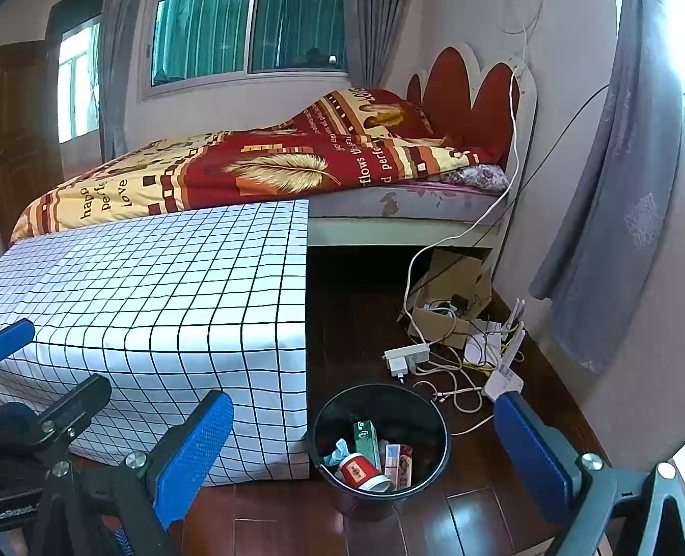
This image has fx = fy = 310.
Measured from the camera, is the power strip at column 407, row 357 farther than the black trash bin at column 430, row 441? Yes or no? yes
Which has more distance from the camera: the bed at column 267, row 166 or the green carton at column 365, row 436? the bed
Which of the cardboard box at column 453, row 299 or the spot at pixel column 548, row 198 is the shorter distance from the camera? the spot at pixel column 548, row 198
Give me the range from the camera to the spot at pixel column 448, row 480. approximately 59.3 centimetres
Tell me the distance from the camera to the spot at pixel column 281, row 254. approximately 56.3 centimetres
